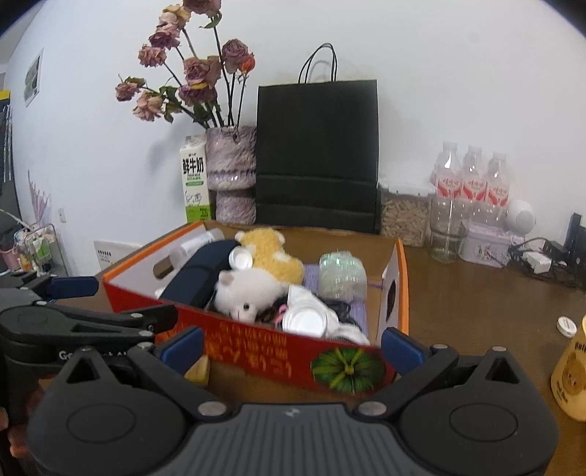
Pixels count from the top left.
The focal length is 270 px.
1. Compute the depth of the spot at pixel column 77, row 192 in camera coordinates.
99.7cm
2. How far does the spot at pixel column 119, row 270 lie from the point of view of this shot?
29.0cm
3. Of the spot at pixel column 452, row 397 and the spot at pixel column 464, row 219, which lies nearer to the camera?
the spot at pixel column 452, row 397
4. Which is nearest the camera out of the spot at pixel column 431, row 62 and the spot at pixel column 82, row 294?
the spot at pixel column 82, row 294
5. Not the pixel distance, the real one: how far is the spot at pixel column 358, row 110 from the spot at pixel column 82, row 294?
49.8cm
